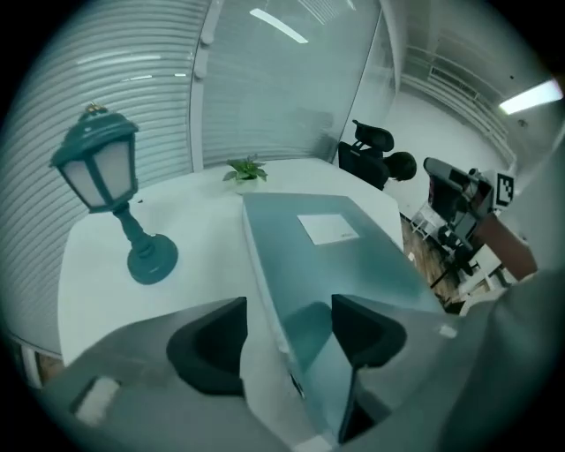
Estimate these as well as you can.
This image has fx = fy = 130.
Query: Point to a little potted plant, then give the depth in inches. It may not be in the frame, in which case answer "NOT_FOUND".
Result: 246,169, 10.3 inches
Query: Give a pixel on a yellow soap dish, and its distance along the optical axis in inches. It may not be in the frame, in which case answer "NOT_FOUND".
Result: NOT_FOUND
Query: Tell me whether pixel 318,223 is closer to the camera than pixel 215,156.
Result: yes
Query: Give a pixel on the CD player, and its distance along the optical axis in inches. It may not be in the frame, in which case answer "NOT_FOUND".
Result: NOT_FOUND
